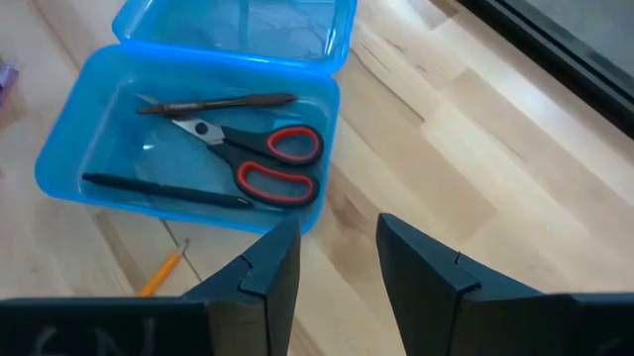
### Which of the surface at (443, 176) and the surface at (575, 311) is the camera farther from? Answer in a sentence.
The surface at (443, 176) is more distant.

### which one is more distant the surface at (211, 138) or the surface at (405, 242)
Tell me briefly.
Looks like the surface at (211, 138).

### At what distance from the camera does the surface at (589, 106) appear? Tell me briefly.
Roughly 29.3 cm from the viewpoint.

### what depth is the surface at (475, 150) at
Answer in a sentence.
The camera is 28.0 cm from the surface at (475, 150).

